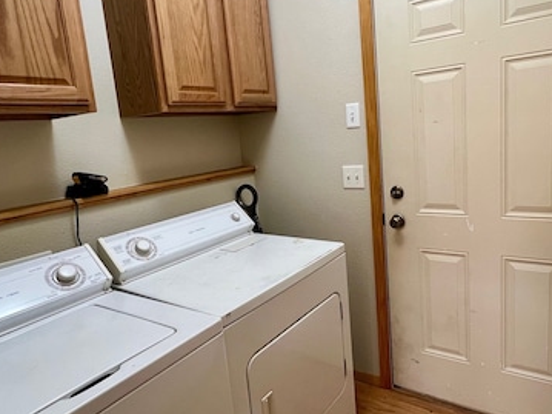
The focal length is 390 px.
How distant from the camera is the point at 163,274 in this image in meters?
1.51

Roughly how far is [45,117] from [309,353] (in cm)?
128

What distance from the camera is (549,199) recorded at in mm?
1429

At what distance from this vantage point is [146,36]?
1.51 meters

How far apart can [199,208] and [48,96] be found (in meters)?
0.90

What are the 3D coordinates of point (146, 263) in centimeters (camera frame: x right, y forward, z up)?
(-48, 152, -21)

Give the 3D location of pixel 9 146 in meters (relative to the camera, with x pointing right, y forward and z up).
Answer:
(-0.92, 1.42, 0.21)

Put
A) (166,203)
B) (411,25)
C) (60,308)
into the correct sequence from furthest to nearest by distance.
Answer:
(166,203)
(411,25)
(60,308)

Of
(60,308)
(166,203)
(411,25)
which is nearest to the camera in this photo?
(60,308)

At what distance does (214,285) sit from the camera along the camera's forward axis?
1329 millimetres

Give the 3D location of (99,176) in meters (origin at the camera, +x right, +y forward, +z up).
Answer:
(-0.70, 1.61, 0.13)

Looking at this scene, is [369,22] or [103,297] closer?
[103,297]

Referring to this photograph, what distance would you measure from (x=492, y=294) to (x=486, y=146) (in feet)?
2.05

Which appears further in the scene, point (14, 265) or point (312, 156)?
point (312, 156)

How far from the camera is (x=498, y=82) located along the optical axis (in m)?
1.44

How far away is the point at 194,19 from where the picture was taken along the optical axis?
1.62m

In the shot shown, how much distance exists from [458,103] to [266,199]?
113 cm

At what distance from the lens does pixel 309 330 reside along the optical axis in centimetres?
144

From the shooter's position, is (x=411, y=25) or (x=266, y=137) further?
(x=266, y=137)

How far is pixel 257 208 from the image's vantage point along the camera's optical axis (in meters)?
2.29

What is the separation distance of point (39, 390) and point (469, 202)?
1555 millimetres

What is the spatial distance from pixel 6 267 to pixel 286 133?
133cm

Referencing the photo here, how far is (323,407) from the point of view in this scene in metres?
1.54
